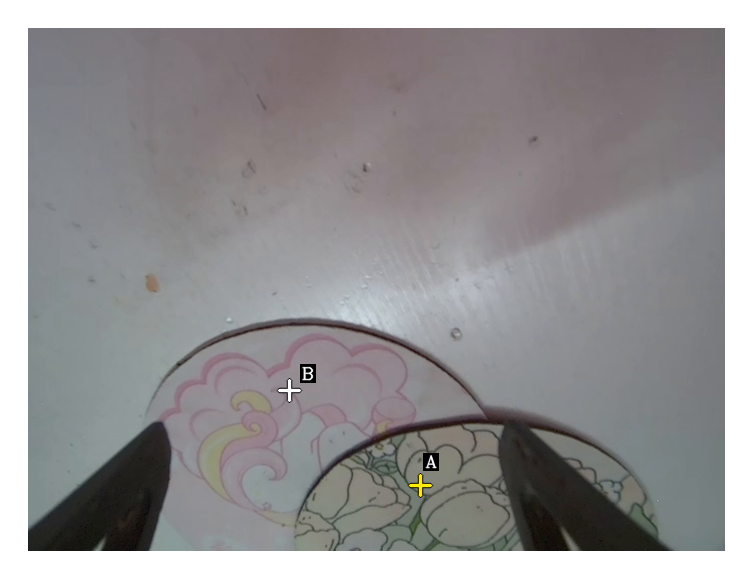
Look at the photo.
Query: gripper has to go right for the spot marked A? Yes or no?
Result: Yes
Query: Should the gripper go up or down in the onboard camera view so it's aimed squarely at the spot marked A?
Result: Down
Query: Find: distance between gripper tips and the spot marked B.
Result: About 6.5 cm
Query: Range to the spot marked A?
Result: About 16.7 cm
